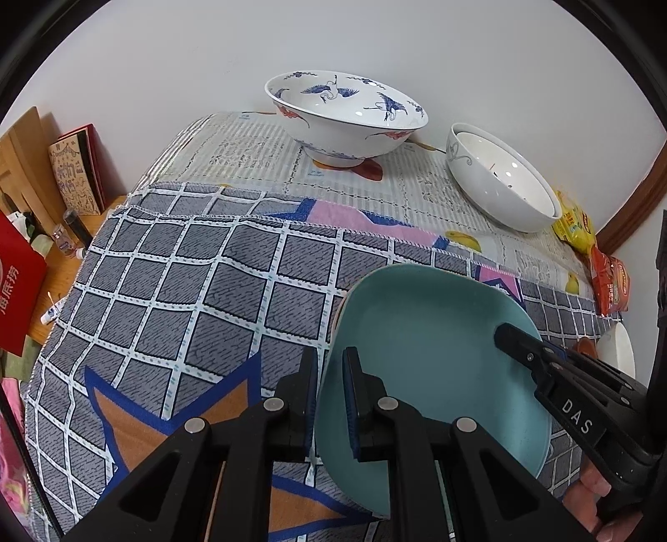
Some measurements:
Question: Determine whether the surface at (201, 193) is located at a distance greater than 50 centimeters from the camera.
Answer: no

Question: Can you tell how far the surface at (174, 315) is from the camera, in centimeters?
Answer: 14.4 centimeters

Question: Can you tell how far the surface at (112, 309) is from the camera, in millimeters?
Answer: 141 millimeters

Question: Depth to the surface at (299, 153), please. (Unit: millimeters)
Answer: 273 millimeters

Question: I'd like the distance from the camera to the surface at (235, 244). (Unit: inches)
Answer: 7.0 inches

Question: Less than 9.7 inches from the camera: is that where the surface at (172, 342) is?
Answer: yes

